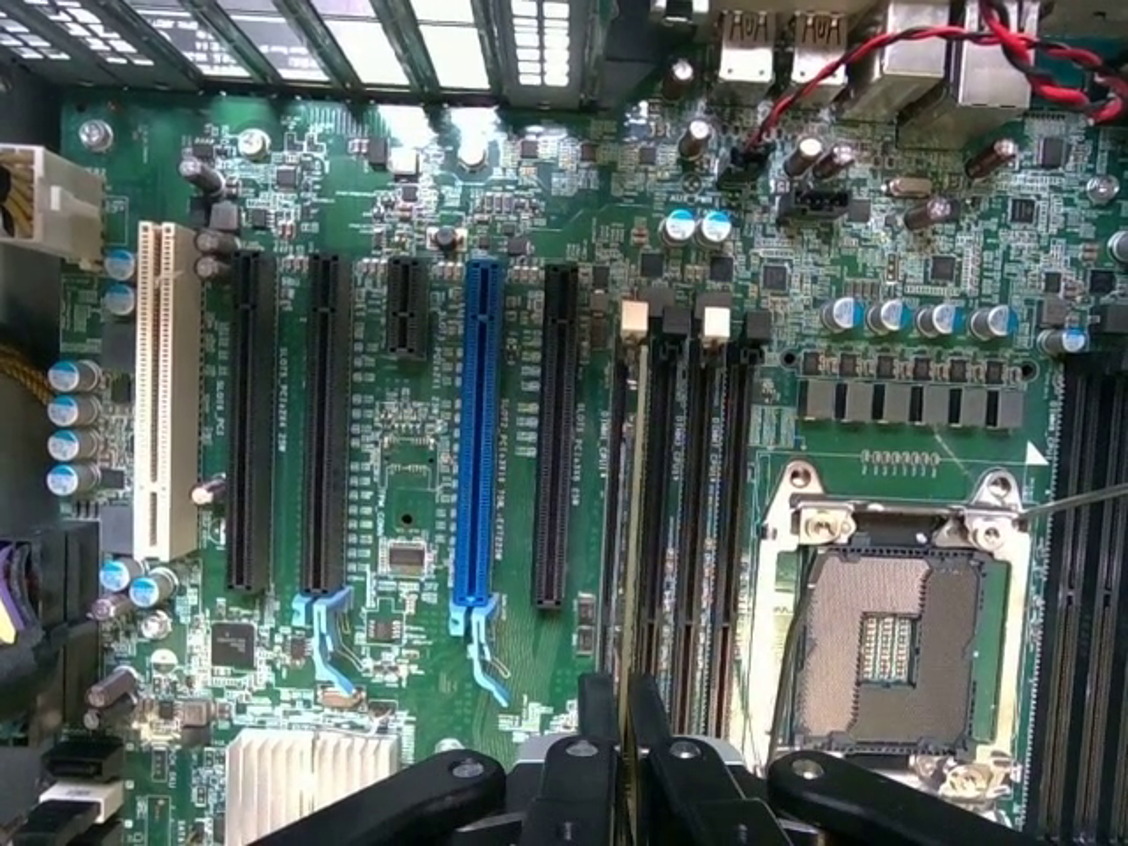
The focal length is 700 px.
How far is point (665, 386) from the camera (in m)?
0.189
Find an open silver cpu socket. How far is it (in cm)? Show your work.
Position in the image: (882, 653)
Edges: (754, 604), (1021, 645)
Size in pixels = √((1021 - 754)² + (645 - 604)²) = 270 px
True size ≈ 7.8 cm
Depth = focal length · true size / size in pixels = 700 · 7.8 / 270 = 20.2 cm
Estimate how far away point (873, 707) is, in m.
0.194
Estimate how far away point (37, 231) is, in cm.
16.2
